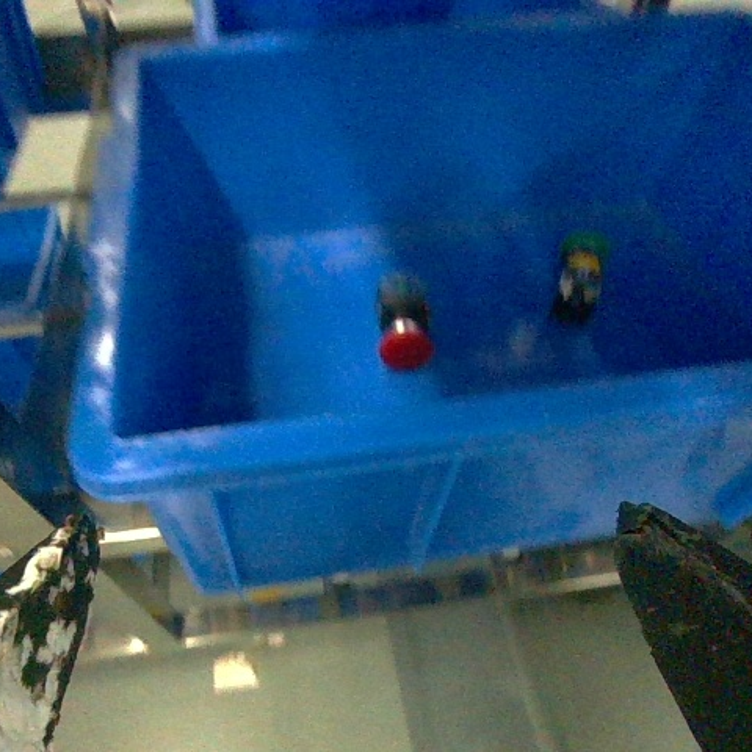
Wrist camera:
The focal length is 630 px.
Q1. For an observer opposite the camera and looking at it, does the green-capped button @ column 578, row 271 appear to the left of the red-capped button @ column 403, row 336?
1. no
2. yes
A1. 2

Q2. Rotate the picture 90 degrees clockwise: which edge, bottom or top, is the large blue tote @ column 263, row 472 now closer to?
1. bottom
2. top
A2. 2

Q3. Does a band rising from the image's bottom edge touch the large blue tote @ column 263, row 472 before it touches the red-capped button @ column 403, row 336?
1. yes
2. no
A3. 1

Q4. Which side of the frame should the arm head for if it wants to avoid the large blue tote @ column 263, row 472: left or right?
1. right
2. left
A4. 1

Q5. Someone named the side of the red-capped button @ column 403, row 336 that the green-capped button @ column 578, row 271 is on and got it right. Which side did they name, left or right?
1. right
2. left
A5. 1

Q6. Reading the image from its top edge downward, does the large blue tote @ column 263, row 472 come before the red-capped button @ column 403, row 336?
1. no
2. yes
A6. 1

